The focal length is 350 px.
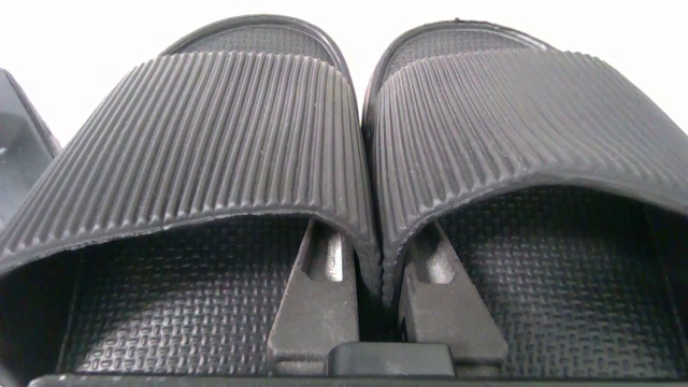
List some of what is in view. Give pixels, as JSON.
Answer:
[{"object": "black slippers", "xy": [215, 140]}]

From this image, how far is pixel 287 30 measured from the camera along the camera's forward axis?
138 millimetres

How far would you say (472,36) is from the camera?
5.65 inches

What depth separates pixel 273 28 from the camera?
0.138 meters

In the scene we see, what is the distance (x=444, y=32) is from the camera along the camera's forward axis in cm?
14.6

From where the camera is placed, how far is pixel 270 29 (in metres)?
0.137
